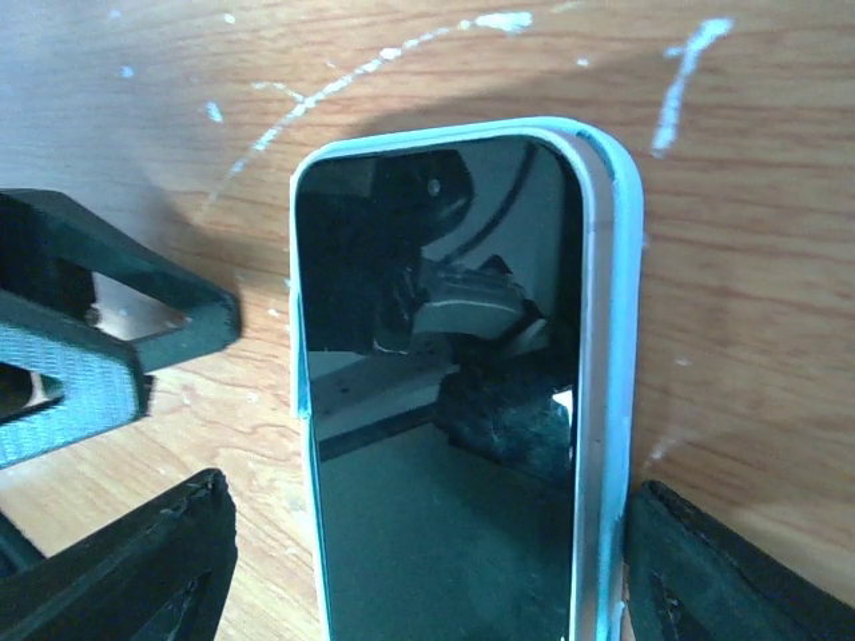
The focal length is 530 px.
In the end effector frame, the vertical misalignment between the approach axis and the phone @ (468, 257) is 1.6 in up.
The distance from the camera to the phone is 3.5 in.
